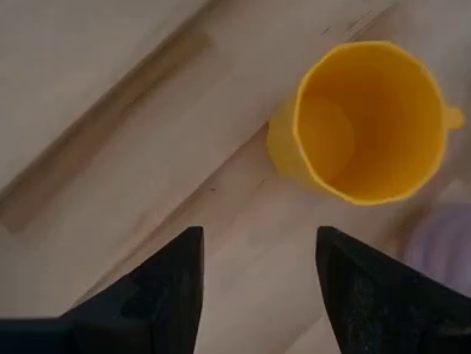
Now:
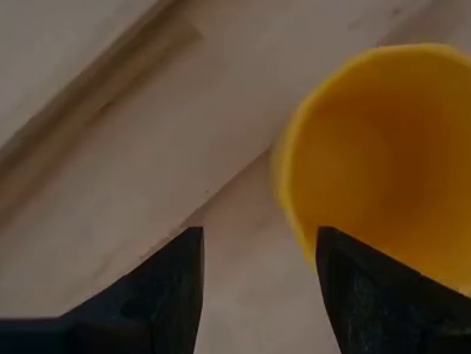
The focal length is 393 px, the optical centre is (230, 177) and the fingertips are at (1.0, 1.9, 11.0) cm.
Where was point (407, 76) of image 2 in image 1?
[365, 64]
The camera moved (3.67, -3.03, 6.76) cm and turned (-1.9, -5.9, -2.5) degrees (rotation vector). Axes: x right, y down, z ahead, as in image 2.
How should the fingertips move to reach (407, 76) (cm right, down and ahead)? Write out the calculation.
Same point in image 1: (365, 64)
Lens distortion: small
Without the rotation = (365, 64) rotated by (1.9, 5.9, 2.5) degrees = (419, 52)
Parallax in y = 52 - 76 = -24 px
Pixels from centre = 52 - 177 = -125 px
Depth = (focal length × move down - pixels from centre × move ahead) / parallax = (393 × (-3.03) - (-125) × 6.76) / (-24) = (-1190.79 - (-845)) / (-24) = -345.79 / (-24) = 14.4 cm
Right of the camera = (x - centre x) × depth / focal length = (407 - 230) × 14.4 / 393 = 6.5 cm
Down from the camera = (y - centre y) × depth / focal length = (76 - 177) × 14.4 / 393 = -3.7 cm
Offset = (right, down, depth) - fingertips = (6.5, -3.7, 14.4) - (1.0, 1.9, 11.0) = (5.5, -5.6, 3.4) cm
Between the fingers? no
